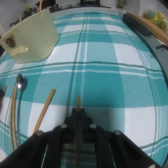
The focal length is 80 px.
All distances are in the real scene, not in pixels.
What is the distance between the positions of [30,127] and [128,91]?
19.7cm

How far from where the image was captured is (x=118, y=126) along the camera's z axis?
0.104 metres

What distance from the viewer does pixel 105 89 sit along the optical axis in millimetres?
136

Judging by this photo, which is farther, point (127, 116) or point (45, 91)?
point (45, 91)

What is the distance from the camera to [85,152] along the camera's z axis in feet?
0.292

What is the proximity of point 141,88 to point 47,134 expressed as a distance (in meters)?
0.173

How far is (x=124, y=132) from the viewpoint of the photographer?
0.323 feet

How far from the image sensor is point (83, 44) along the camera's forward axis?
20.0 centimetres

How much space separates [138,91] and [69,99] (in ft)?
0.434

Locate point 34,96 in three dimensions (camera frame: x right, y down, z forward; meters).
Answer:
(-0.102, 0.024, 0.141)

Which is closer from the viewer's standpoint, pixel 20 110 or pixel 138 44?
pixel 20 110

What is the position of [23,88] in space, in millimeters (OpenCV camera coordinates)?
(-143, 9, 147)

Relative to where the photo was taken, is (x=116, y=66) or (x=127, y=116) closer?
(x=127, y=116)

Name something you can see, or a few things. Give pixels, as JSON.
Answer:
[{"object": "wooden board", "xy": [147, 27]}, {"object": "dark roll", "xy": [137, 25]}]

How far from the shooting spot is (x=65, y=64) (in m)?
0.172

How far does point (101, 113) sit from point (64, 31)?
1.036 feet

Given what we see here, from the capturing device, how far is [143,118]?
104mm

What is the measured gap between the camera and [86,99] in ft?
0.431
